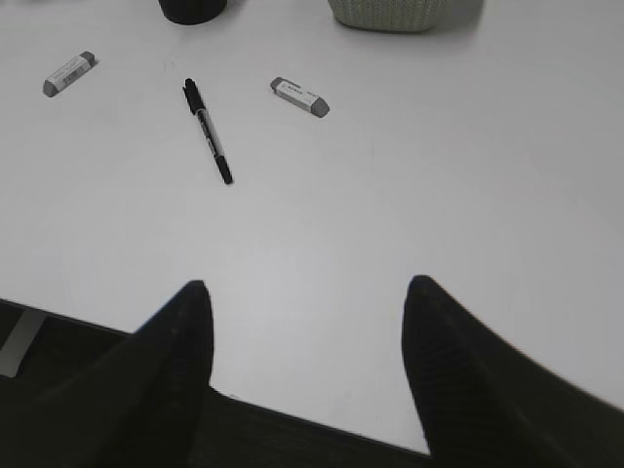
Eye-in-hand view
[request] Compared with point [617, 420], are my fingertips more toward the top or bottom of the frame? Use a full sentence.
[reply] The fingertips are closer to the top edge than point [617, 420].
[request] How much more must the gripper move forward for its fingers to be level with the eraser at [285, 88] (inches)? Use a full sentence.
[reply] To be level with the eraser at [285, 88], the gripper must still advance 14.9 in.
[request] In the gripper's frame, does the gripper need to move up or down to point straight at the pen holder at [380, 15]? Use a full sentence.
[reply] In the gripper's own frame, the vertical direction toward the pen holder at [380, 15] is up.
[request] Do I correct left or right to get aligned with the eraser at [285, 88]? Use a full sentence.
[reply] With respect to the fingers, the eraser at [285, 88] is located on the left.
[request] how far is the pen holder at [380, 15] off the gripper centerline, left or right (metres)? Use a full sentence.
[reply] Measured left/right from the fingertips, the pen holder at [380, 15] sits 0.081 m to the right.
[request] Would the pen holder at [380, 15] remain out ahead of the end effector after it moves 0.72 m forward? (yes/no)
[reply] no
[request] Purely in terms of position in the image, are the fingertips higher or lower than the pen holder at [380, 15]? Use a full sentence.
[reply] In the image, the fingertips appear lower than the pen holder at [380, 15].
